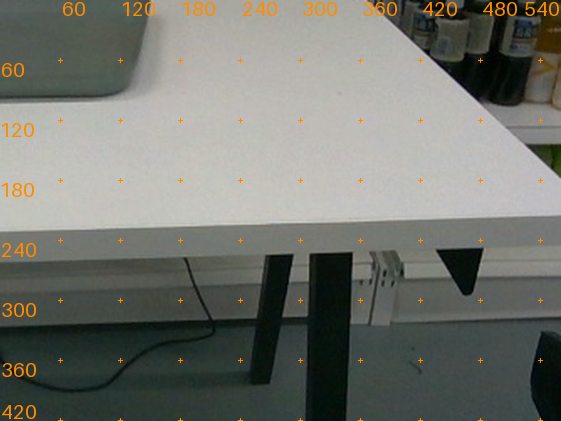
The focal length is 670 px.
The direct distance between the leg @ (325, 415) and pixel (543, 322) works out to 93.1 cm.
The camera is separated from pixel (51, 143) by 42.3 cm.
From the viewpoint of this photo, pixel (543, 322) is 146.6 cm away.
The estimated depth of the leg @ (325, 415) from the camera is 67.9 cm.
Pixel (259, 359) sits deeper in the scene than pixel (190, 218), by 85.6 cm.
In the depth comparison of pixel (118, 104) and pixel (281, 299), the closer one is pixel (118, 104).
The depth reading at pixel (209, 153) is 42.2 cm.
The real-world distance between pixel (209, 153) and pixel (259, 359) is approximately 84.5 cm.
